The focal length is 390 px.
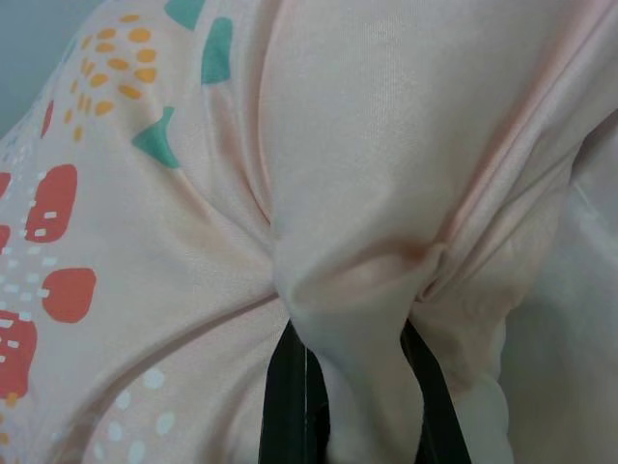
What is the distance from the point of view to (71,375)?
0.117 m

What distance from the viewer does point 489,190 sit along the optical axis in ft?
0.266

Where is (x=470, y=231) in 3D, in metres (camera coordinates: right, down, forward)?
(0.036, 0.001, 0.083)

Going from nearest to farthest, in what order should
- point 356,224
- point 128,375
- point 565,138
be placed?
1. point 356,224
2. point 565,138
3. point 128,375

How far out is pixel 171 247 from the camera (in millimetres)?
113

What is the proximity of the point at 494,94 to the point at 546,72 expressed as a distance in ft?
0.045

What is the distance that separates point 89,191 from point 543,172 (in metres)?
0.140

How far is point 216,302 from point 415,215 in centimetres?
6.1

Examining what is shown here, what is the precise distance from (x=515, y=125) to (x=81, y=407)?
13.4cm

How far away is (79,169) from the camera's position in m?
0.144

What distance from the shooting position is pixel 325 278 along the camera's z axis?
0.215ft

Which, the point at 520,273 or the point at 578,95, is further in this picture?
the point at 520,273

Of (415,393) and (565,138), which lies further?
(565,138)

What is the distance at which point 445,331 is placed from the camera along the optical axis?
0.094 meters

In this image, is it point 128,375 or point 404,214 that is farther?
point 128,375

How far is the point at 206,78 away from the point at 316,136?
1.75 inches

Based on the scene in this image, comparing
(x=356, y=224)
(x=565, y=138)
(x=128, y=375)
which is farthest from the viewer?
(x=128, y=375)

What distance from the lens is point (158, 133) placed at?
127 mm

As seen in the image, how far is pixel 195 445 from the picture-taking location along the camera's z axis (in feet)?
0.312

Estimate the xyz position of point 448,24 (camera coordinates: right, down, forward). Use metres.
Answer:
(0.024, -0.034, 0.065)

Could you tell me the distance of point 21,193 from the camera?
0.543 feet

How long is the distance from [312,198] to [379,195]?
1.5cm

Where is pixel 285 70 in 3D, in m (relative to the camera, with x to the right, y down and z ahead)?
(-0.004, -0.034, 0.084)
